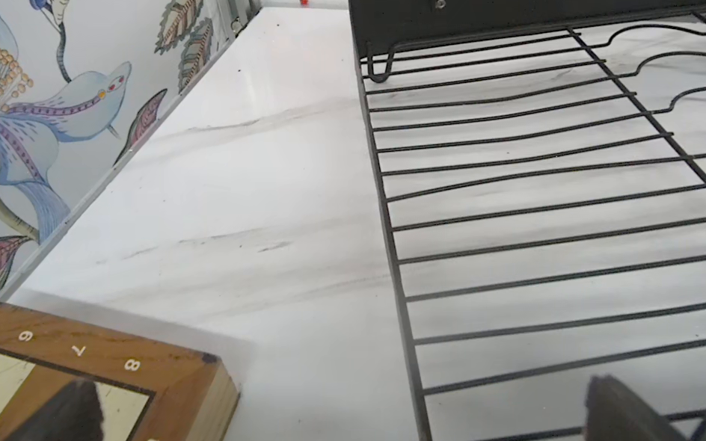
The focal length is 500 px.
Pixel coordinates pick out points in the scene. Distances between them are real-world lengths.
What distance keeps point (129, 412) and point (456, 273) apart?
14.5 centimetres

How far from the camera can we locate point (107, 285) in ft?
0.858

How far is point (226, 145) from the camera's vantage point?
0.327 metres

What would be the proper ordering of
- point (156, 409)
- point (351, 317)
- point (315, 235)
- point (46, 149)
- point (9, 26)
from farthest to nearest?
point (46, 149)
point (9, 26)
point (315, 235)
point (351, 317)
point (156, 409)

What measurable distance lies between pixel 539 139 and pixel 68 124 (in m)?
0.321

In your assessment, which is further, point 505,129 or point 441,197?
point 505,129

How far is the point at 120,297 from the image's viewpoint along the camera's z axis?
25.6 centimetres

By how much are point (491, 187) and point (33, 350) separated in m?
0.223

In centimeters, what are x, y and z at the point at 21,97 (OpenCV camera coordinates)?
(-21.5, -7.5, 31.4)

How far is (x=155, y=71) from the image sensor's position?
1.402 ft

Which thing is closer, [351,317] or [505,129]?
[351,317]

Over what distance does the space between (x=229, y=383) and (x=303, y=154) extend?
145 millimetres

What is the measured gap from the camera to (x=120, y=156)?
1.337ft

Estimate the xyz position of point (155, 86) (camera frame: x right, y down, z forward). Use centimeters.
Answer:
(-17.5, -11.3, 43.1)

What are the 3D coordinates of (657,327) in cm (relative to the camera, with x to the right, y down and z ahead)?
(12.4, 3.8, 21.8)

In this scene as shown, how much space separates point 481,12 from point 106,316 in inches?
11.06

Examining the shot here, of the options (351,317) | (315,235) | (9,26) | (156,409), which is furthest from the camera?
(9,26)

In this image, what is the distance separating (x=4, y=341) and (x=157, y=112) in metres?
0.273

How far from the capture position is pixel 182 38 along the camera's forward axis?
453 millimetres

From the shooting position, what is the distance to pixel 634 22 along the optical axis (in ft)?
1.090

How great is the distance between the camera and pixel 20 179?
1.077 feet

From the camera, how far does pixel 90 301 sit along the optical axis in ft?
0.840

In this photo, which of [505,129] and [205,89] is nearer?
[505,129]
